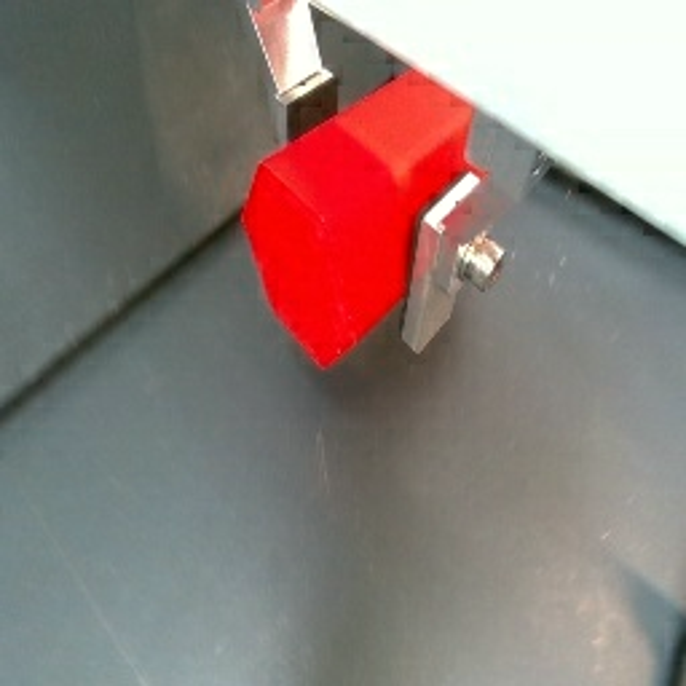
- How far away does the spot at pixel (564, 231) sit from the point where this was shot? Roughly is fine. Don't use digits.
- eight inches
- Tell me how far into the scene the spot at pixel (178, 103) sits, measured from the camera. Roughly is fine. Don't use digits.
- seven inches
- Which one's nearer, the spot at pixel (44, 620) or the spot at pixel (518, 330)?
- the spot at pixel (44, 620)
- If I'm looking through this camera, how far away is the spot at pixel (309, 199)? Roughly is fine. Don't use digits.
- four inches
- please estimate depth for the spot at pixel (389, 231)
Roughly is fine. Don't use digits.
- five inches
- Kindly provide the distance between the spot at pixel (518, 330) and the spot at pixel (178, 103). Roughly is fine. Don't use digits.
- seven inches
